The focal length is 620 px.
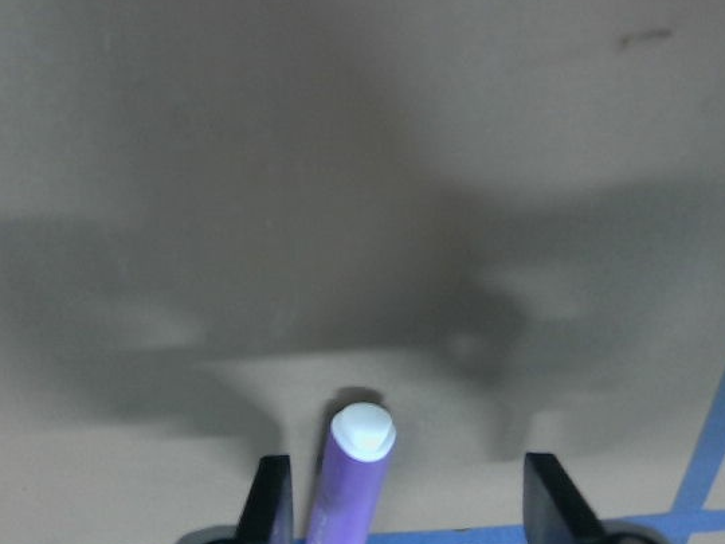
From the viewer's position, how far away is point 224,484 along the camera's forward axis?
0.162 meters

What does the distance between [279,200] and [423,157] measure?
30 millimetres

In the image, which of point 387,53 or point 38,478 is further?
point 38,478

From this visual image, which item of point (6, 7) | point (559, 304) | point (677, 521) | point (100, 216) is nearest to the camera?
point (6, 7)

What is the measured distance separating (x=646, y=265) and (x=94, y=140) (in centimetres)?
11.8

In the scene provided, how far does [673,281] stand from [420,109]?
7.3 cm

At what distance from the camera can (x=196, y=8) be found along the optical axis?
0.343 feet

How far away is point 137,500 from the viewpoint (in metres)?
0.162

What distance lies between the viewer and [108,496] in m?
0.161

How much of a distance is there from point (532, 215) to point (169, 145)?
7.4 centimetres

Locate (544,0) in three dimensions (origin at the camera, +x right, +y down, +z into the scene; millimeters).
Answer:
(32, -48, 109)

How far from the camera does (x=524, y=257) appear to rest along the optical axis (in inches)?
5.33

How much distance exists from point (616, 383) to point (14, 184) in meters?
0.142

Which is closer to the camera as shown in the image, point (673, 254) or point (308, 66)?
point (308, 66)

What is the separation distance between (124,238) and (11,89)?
3.3cm

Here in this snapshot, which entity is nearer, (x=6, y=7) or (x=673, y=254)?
(x=6, y=7)

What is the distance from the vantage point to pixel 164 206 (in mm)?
122

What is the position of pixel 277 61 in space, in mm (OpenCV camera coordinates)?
(-15, -37, 110)

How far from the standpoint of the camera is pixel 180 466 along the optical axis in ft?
0.517

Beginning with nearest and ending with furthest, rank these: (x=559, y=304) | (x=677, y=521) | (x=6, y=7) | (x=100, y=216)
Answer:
(x=6, y=7) < (x=100, y=216) < (x=559, y=304) < (x=677, y=521)

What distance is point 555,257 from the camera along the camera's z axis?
0.136m

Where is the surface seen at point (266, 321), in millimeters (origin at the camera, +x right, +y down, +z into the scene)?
(-21, 11, 138)

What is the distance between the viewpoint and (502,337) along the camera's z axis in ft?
0.479
